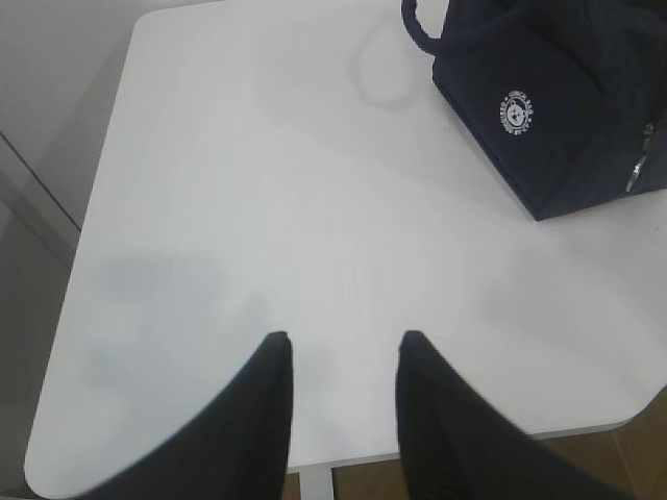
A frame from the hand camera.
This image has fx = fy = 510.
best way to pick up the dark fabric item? Grab it by the strap loop
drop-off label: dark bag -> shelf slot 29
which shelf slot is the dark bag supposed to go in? The dark bag goes in shelf slot 29.
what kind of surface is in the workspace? A plain white tabletop
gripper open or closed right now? Open
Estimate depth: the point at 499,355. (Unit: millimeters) ~362 millimeters
